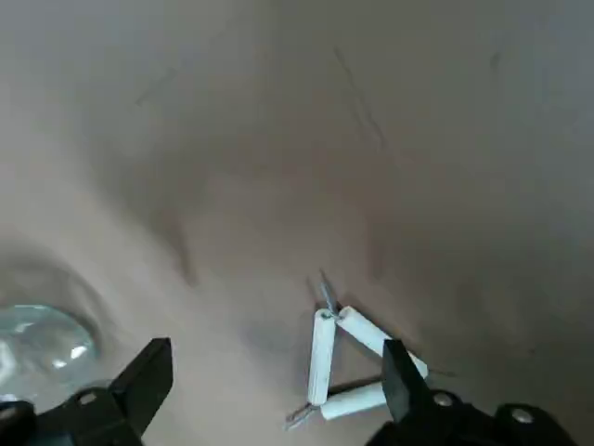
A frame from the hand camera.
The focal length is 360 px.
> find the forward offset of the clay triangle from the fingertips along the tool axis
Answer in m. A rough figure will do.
The approach-axis offset between the TCP and the clay triangle is 0.04 meters.
